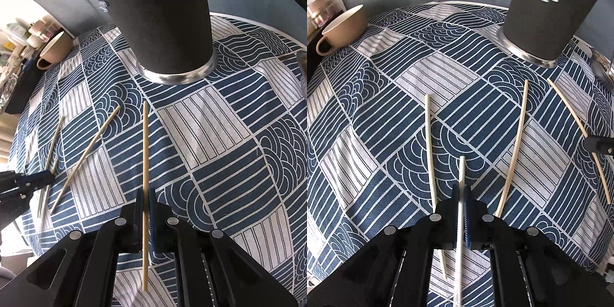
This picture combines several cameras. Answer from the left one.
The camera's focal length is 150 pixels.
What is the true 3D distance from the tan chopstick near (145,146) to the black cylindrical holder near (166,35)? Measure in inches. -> Somewhere around 4.4 inches.
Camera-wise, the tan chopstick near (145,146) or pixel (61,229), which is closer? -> The tan chopstick near (145,146), it seems.
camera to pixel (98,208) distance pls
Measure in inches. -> I'd estimate 6.0 inches.
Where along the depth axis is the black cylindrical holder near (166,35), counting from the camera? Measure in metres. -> The depth is 0.100 metres.
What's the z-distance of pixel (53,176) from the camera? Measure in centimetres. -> 18.4 centimetres.
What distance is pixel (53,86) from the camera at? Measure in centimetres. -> Roughly 26.4 centimetres from the viewpoint.
